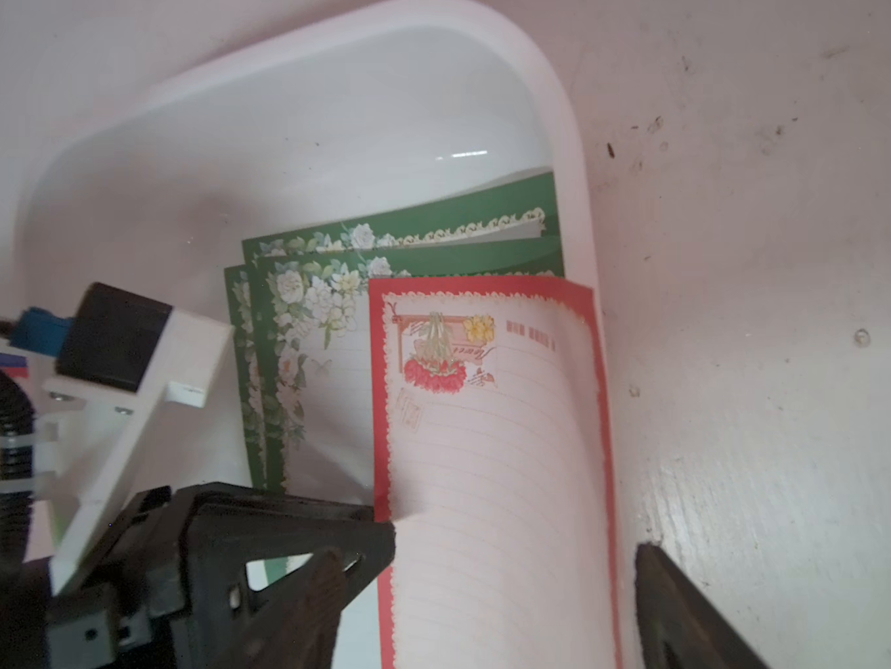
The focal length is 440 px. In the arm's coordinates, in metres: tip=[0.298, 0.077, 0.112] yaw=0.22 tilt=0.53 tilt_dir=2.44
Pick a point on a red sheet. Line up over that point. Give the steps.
Red sheet: pixel (498, 438)
Spot straight below the gripper: (575, 432)
Gap right in the image ≈ -0.032 m
Gap up in the image ≈ -0.003 m
Image right, in the arm's axes = (cos(yaw), sin(yaw)) = (cos(0.22), sin(0.22)) = (0.976, 0.218)
Image up, in the arm's axes = (-sin(yaw), cos(yaw)) = (-0.218, 0.976)
Move = gap right × image right + gap up × image up = -0.032 × (0.976, 0.218) + (-0.003) × (-0.218, 0.976) = (-0.031, -0.010) m
New position = tip + move = (0.298, 0.077) + (-0.031, -0.010) = (0.267, 0.067) m
Length of the move = √((-0.031)² + (-0.010)²) = 0.033 m
Lined up to begin with (within 0.02 m)? 0.033 ≥ 0.02, so no
